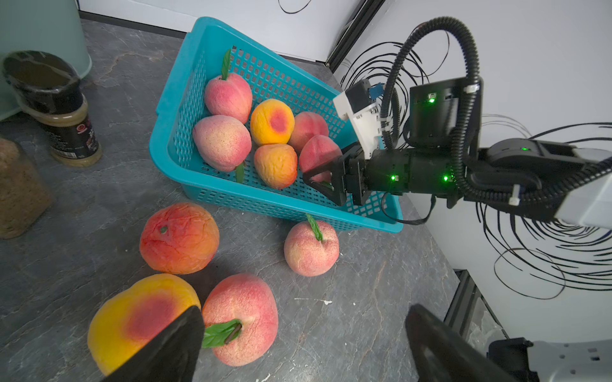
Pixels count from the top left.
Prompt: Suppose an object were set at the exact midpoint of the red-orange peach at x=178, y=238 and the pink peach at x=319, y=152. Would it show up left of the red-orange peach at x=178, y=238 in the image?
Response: No.

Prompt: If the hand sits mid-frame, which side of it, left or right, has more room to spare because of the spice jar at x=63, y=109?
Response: Right.

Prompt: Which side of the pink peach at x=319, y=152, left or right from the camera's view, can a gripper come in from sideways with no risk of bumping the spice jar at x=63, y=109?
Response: Right.

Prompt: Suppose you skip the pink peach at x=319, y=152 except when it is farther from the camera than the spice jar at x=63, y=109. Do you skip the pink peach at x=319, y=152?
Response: No.

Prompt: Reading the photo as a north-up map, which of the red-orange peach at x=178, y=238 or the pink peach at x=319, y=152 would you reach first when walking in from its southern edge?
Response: The red-orange peach.

